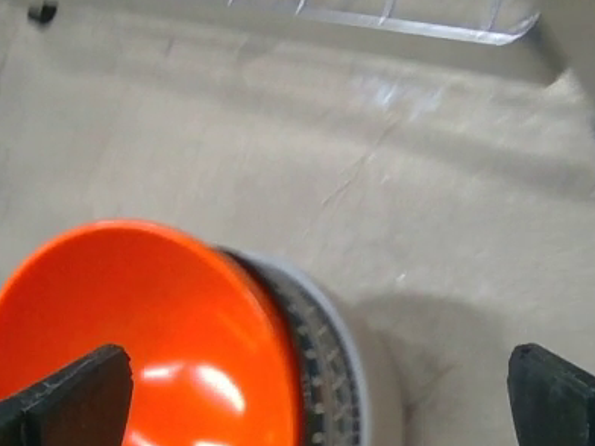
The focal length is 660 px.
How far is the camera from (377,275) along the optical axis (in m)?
0.260

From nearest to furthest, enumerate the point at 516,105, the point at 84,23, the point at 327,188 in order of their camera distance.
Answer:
the point at 516,105 < the point at 327,188 < the point at 84,23

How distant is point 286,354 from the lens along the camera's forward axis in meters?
0.168

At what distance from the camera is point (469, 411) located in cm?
22.6

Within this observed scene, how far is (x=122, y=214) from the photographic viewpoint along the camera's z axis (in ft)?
1.193

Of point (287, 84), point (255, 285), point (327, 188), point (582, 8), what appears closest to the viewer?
point (582, 8)

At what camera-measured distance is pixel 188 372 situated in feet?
0.684

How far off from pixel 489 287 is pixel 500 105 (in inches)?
2.66

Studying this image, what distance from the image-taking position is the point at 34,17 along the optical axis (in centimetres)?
45.0

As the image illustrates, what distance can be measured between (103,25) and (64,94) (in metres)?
0.049

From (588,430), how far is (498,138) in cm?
15.8

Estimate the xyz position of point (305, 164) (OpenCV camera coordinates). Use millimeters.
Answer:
(4, -25, 294)

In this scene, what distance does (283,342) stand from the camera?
0.169 m

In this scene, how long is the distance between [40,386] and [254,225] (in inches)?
7.73

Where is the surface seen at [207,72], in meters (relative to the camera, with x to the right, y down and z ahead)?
(-0.045, -0.076, 0.346)

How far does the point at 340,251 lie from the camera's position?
0.273 m

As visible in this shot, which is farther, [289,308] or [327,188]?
[327,188]

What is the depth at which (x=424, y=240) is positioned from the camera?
0.251m

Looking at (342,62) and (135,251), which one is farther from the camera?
(342,62)

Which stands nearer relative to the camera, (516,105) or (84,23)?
(516,105)

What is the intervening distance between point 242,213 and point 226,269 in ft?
0.448

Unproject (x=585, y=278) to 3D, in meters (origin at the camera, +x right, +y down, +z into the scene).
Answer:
(0.095, 0.018, 0.213)

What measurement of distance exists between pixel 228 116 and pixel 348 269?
108mm
